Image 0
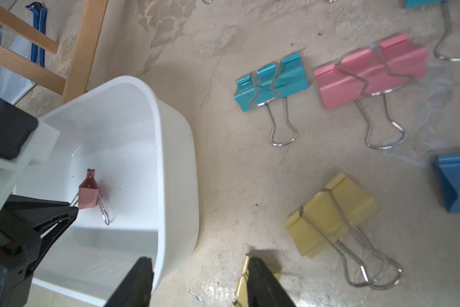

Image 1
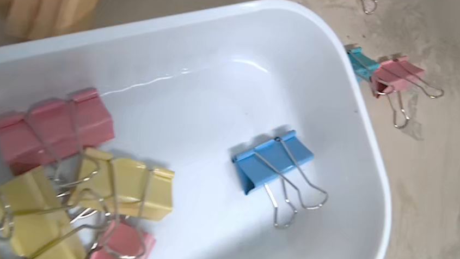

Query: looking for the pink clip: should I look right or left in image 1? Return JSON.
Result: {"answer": "left"}
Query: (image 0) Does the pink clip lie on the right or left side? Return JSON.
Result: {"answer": "right"}
